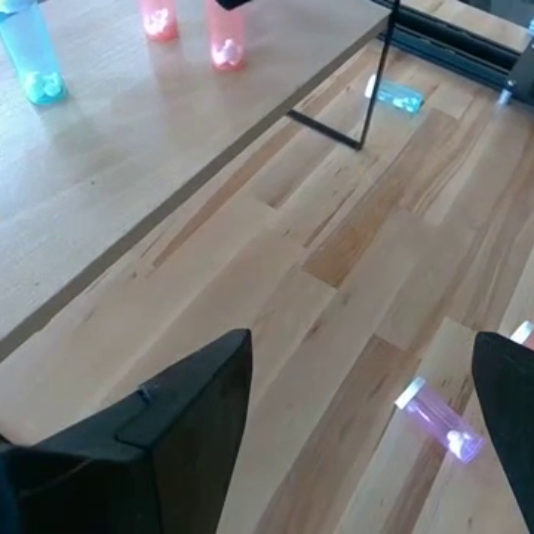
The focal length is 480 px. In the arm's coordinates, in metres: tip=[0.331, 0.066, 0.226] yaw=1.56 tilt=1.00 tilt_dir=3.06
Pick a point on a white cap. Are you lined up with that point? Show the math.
White cap: pixel (419, 383)
Spot straight below the gripper: (299, 530)
Gap right in the image ≈ 0.080 m
Gap up in the image ≈ 0.092 m
Image right, in the arm's axes = (cos(yaw), sin(yaw)) = (cos(1.56), sin(1.56)) = (0.011, 1.000)
Image up, in the arm's axes = (-sin(yaw), cos(yaw)) = (-1.000, 0.011)
Move = gap right × image right + gap up × image up = 0.080 × (0.011, 1.000) + 0.092 × (-1.000, 0.011) = (-0.091, 0.081) m
New position = tip + move = (0.331, 0.066) + (-0.091, 0.081) = (0.240, 0.147) m
Distance to move = √((-0.091)² + 0.081²) = 0.122 m
Lined up (within 0.02 m)? 0.122 ≥ 0.02, so no
